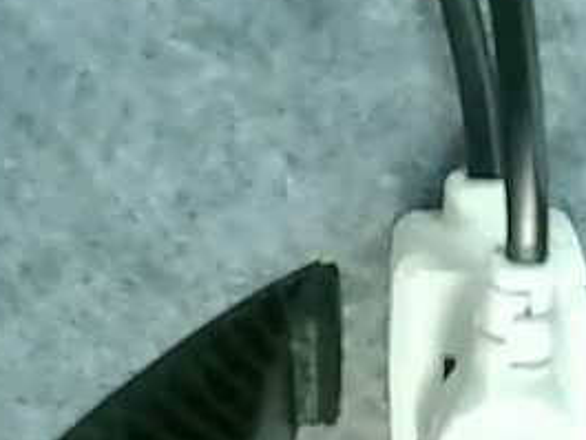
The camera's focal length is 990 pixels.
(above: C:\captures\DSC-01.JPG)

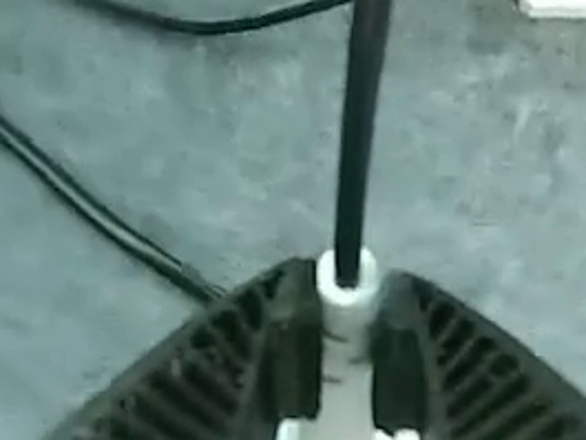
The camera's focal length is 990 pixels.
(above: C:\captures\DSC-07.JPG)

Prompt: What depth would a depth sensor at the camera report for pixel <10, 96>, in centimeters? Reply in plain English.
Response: It's 26.5 cm away.

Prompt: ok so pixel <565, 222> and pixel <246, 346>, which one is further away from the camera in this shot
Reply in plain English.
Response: It would be pixel <565, 222>.

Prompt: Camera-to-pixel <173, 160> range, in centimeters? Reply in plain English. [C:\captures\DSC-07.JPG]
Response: I'd say 25.6 cm.

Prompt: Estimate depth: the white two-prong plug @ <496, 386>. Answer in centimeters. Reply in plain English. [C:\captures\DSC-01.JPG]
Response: Around 13.6 cm.

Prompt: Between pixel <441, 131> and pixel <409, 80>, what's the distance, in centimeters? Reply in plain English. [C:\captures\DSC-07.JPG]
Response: Around 1.5 cm, point to point.

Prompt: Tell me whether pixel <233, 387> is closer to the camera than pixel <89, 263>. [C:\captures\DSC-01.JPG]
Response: yes

